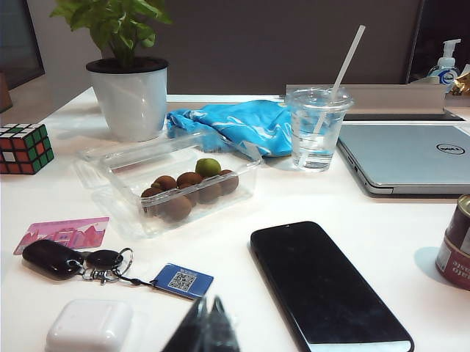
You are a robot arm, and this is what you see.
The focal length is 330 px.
[request] Estimate the gripper-frame move that brings the fingertips to the phone located at (335, 313). Measure in cm.
[reply] Right 8.4 cm; down 14.9 cm; forward 12.0 cm
